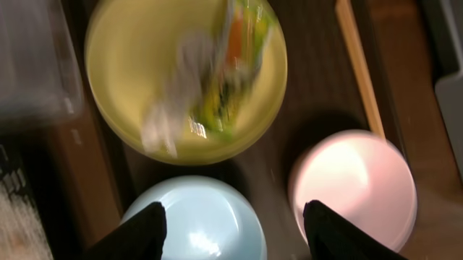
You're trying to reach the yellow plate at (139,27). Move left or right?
Left.
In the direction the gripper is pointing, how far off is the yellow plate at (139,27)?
About 17.3 centimeters.
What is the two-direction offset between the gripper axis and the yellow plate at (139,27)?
Left 9.0 centimeters, up 6.2 centimeters.
